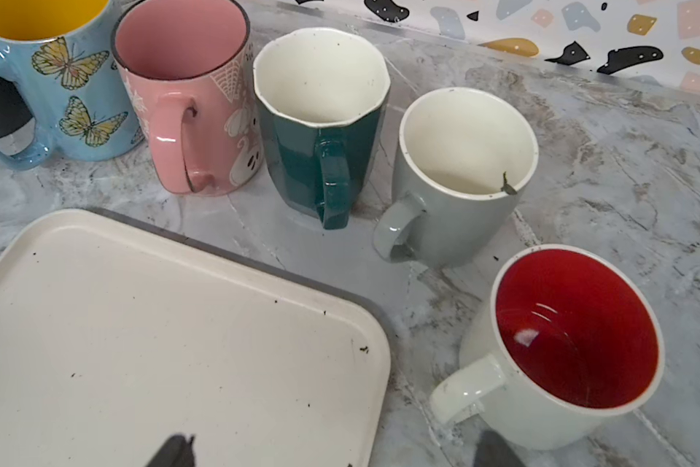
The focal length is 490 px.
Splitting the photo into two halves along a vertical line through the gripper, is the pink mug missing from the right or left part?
Right

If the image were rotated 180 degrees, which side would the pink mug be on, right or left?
Right

